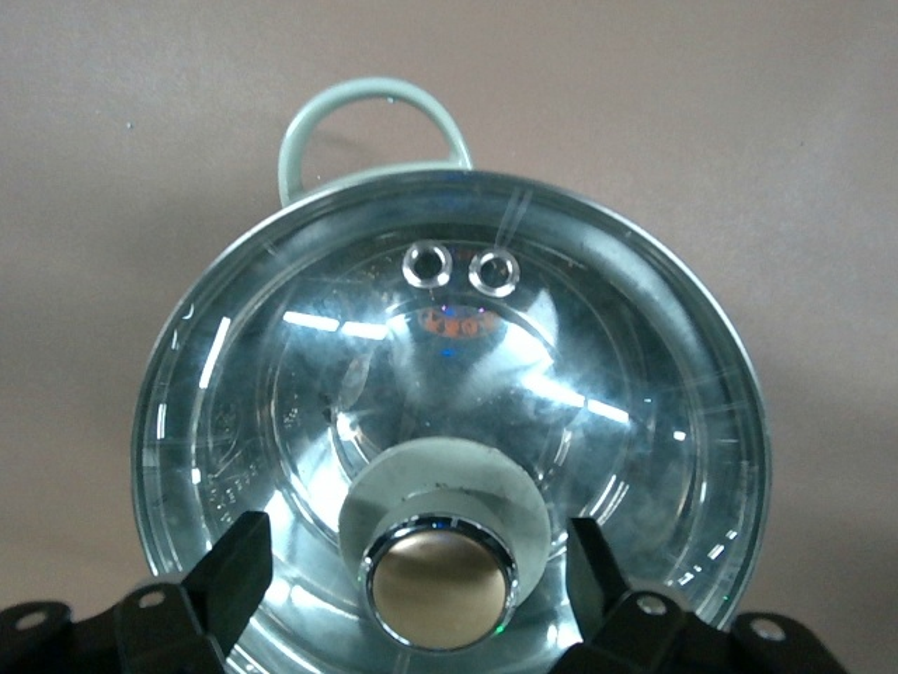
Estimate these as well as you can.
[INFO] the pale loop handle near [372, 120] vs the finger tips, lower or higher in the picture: Higher.
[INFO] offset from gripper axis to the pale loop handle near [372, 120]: 3.5 cm left / 17.4 cm up.
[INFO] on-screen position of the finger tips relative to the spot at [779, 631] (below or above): Above.
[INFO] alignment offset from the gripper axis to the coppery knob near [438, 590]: 0.6 cm right / 0.4 cm down.
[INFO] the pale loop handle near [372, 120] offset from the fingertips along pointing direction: 15.6 cm.
